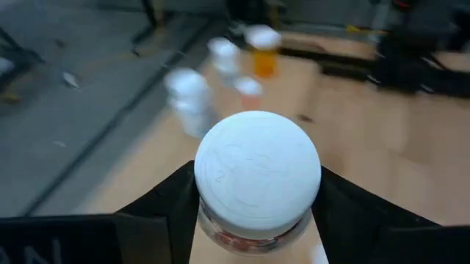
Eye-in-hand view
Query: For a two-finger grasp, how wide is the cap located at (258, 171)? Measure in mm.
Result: 45 millimeters.
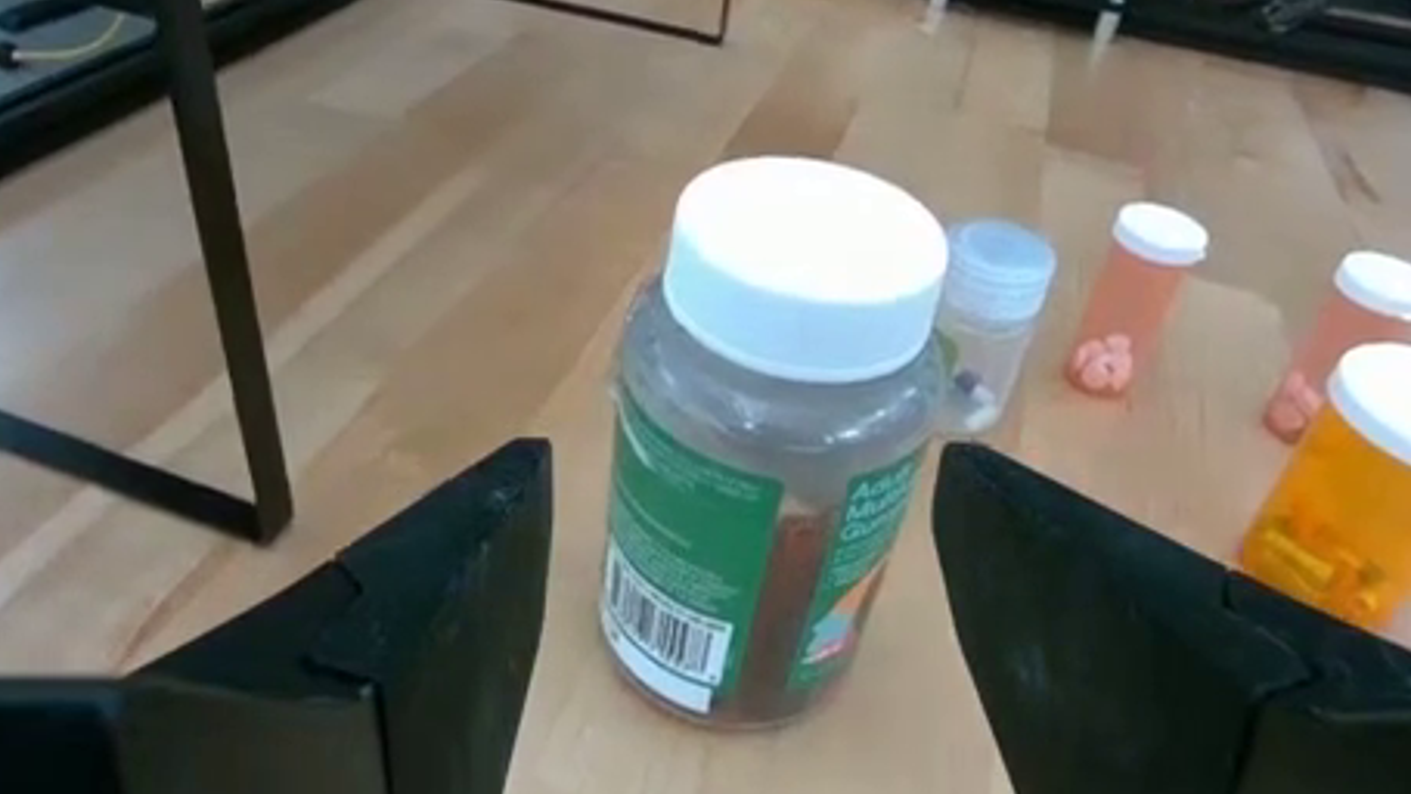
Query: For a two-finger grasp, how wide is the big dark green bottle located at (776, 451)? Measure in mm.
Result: 60 millimeters.
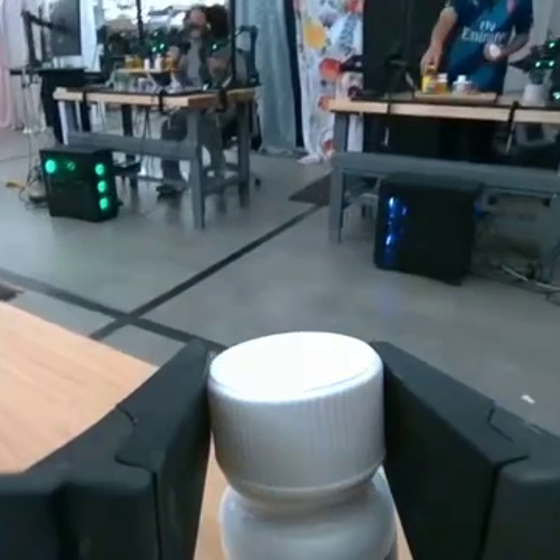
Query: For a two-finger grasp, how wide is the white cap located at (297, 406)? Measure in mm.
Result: 28 millimeters.
